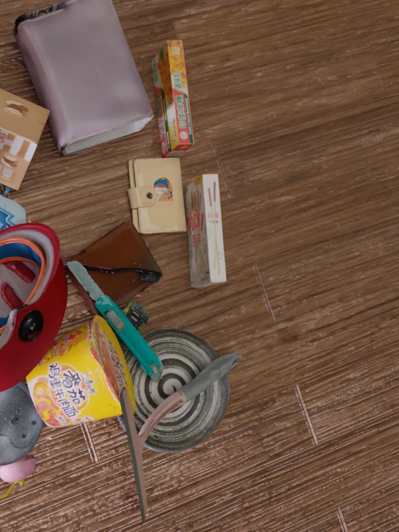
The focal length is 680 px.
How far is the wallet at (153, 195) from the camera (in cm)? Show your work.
Edges: (157, 157), (157, 233)
Physical size ≈ 11.4 cm
Apparent size = 233 - 157 = 76 px
Distance = focal length * physical size / apparent size = 680 * 11.4 / 76 = 102.0 cm
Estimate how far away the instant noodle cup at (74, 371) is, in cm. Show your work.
Edges: (65, 333), (94, 421)
Physical size ≈ 12.4 cm
Apparent size = sqrt((94 - 65)^2 + (421 - 333)^2) = 93 px
Distance = focal length * physical size / apparent size = 680 * 12.4 / 93 = 90.7 cm
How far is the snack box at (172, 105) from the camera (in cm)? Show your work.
Edges: (167, 41), (179, 155)
Physical size ≈ 17.1 cm
Apparent size = sqrt((179 - 167)^2 + (155 - 41)^2) = 115 px
Distance = focal length * physical size / apparent size = 680 * 17.1 / 115 = 101.1 cm
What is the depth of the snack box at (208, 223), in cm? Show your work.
Edges: (201, 175), (209, 286)
Physical size ≈ 16.3 cm
Apparent size = sqrt((209 - 201)^2 + (286 - 175)^2) = 111 px
Distance = focal length * physical size / apparent size = 680 * 16.3 / 111 = 99.9 cm
